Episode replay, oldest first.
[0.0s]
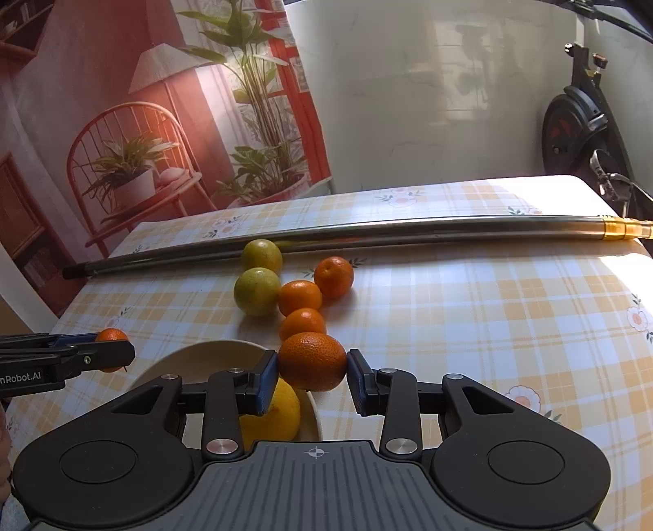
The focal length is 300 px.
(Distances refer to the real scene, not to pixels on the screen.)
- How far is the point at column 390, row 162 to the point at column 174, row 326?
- 128.3 cm.
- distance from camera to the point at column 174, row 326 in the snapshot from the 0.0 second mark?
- 33.0 cm.
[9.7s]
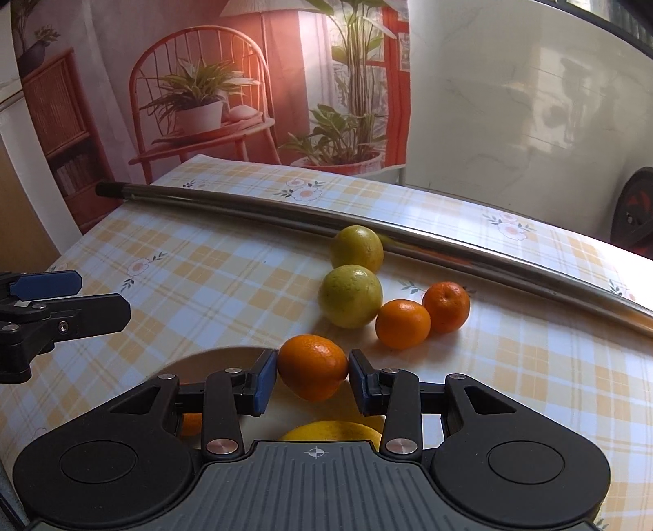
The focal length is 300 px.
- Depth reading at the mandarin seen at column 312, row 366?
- 12.6 cm.
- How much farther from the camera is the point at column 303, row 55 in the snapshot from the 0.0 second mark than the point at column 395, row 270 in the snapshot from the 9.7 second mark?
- 74.8 cm.
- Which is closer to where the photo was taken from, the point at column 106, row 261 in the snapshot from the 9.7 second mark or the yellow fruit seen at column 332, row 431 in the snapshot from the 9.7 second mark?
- The yellow fruit seen at column 332, row 431 in the snapshot from the 9.7 second mark.
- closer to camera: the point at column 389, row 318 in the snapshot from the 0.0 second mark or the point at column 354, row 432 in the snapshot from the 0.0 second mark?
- The point at column 354, row 432 in the snapshot from the 0.0 second mark.
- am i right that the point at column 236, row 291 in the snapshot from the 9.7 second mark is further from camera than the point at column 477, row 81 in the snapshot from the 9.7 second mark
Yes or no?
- No.
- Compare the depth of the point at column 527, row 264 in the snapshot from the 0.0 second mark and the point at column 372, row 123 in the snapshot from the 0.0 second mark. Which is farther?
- The point at column 372, row 123 in the snapshot from the 0.0 second mark.
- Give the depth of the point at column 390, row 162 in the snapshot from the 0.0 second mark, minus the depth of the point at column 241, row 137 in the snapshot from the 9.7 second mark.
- 48.5 cm.
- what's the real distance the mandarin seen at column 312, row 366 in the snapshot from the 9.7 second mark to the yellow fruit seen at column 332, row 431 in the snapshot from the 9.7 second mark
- 3.7 cm.
